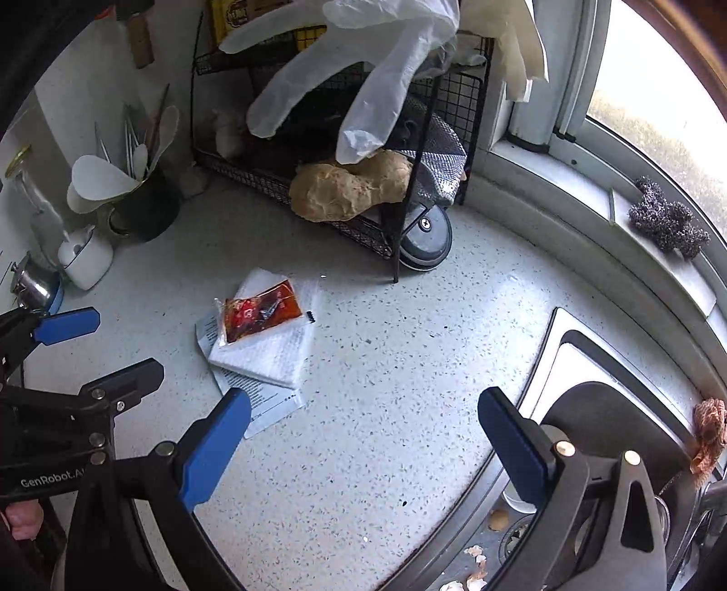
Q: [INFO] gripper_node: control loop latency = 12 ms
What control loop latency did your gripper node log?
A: The logged control loop latency was 12 ms.
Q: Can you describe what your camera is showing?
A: Black gripper arms with blue pads reach over a speckled kitchen counter with a red-filled clear packet on white packaging, a wire rack with a plastic glove draped over it, a pot of utensils, a sink and a window.
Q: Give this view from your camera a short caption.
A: Robot grippers over a cluttered kitchen counter
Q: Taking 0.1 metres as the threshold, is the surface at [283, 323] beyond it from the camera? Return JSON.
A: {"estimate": true}
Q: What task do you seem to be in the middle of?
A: I seem to be tidying or handling items on a kitchen counter, though the exact task isn't clear.
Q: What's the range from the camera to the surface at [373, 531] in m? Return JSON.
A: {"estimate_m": 0.148}
